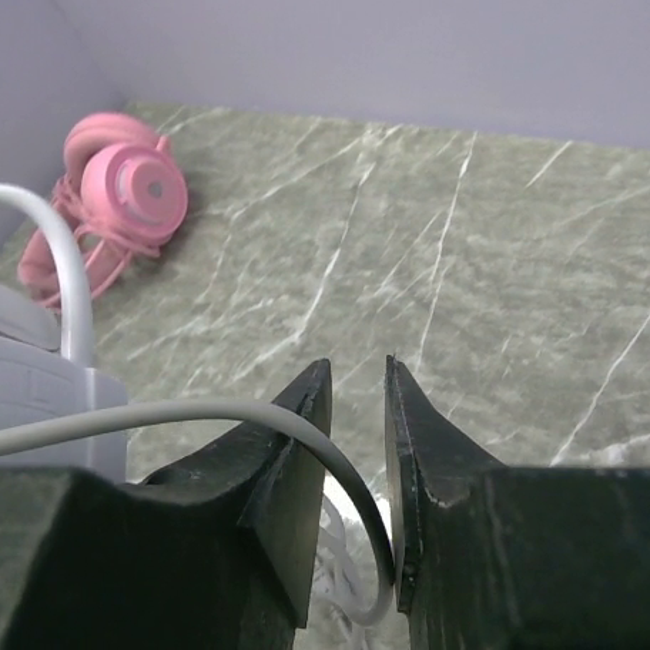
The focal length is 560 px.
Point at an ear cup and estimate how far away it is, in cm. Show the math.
Position in the image: (100, 130)
Endpoints: (64, 163), (139, 121)
Apparent size = √((139 − 64)² + (163 − 121)²) = 86 px
True size ≈ 9.3 cm
Depth = focal length × true size ÷ apparent size = 560 × 9.3 ÷ 86 = 60.6 cm
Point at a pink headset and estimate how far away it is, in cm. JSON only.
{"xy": [123, 190], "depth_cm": 53.8}
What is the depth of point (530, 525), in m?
0.034
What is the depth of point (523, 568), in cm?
3.4
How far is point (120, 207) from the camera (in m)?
0.539
